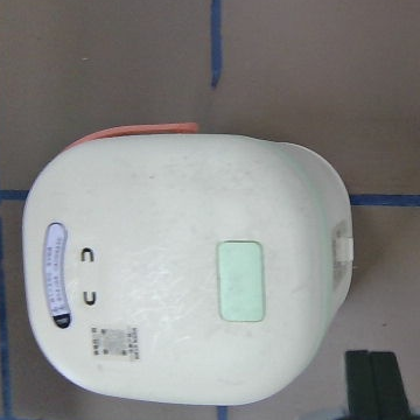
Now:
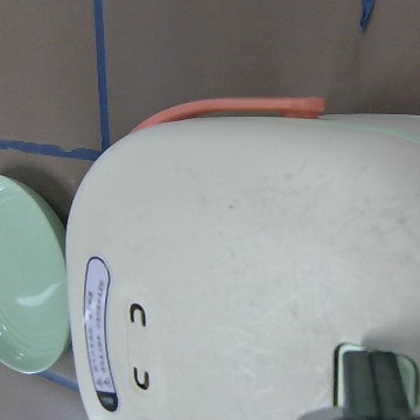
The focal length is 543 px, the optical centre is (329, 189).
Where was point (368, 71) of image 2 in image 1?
[218, 116]
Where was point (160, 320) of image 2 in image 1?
[104, 254]
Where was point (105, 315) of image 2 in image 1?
[62, 260]
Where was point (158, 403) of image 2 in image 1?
[103, 310]
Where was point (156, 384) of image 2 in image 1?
[102, 298]
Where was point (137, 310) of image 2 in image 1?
[86, 252]
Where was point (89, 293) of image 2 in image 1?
[48, 248]
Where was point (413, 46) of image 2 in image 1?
[249, 98]
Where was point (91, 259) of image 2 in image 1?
[51, 225]
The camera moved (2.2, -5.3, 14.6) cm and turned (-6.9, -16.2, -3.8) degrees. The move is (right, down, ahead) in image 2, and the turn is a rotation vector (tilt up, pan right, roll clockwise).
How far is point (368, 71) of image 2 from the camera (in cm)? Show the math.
In image 1: (218, 116)
Lens distortion: small
With the camera's turn undone = (218, 116) rotated by (6.9, 16.2, 3.8) degrees = (380, 47)
Shift in y = 47 - 71 = -24 px
Pixels from centre = 47 - 189 = -142 px
Depth = (focal length * move down - pixels from centre * move ahead) / shift = (543 * (-5.3) - (-142) * 14.6) / (-24) = (-2877.9 - (-2073.2)) / (-24) = -804.7 / (-24) = 33.5 cm
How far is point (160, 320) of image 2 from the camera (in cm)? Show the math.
In image 1: (104, 254)
Lens distortion: small
With the camera's turn undone = (104, 254) rotated by (6.9, 16.2, 3.8) degrees = (268, 177)
Shift in y = 177 - 320 = -143 px
Pixels from centre = 177 - 189 = -12 px
Depth = (focal length * move down - pixels from centre * move ahead) / shift = (543 * (-5.3) - (-12) * 14.6) / (-143) = (-2877.9 - (-175.2)) / (-143) = -2702.7 / (-143) = 18.9 cm
